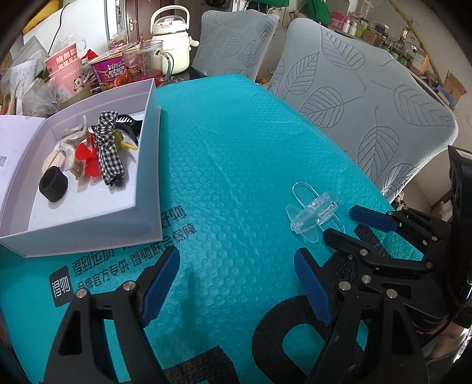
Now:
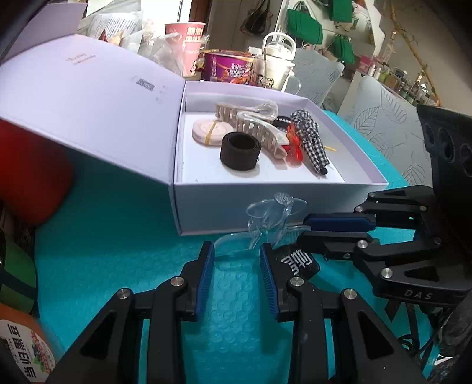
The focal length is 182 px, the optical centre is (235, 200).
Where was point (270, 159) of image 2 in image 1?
[78, 180]
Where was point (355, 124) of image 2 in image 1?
[287, 81]
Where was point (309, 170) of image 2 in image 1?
[108, 183]
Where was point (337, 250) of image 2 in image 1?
on the gripper
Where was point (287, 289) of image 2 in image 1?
on the gripper
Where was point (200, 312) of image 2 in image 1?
on the gripper
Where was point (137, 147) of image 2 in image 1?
out of view
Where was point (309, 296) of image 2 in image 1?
on the gripper
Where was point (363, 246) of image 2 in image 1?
on the gripper
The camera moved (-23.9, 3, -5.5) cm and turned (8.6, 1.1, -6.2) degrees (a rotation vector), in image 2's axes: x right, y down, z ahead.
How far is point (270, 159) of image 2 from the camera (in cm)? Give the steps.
Match in image 1: (78, 180)
Lens distortion: too large to triangulate
Estimated depth ~ 21.8 cm
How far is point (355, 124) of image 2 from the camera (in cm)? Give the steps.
Match in image 1: (287, 81)
Lens distortion: too large to triangulate
Estimated depth ~ 44.6 cm
